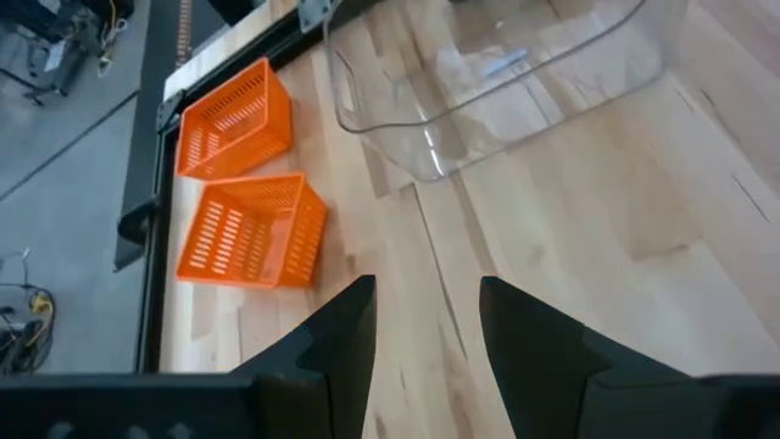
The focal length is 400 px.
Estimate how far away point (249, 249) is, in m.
0.448
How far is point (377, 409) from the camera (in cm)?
31.7
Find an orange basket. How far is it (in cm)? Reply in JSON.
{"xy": [256, 232], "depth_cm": 45.6}
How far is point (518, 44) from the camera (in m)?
0.378
